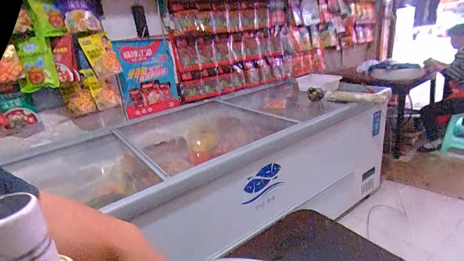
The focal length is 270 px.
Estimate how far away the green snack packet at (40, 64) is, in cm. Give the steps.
Endpoints: (31, 37), (41, 89)
Physical size ≈ 28.1 cm
Apparent size = √((41 - 31)² + (89 - 37)²) = 53 px
Distance from the camera = focal length × physical size / apparent size = 270 × 28.1 / 53 = 143.2 cm
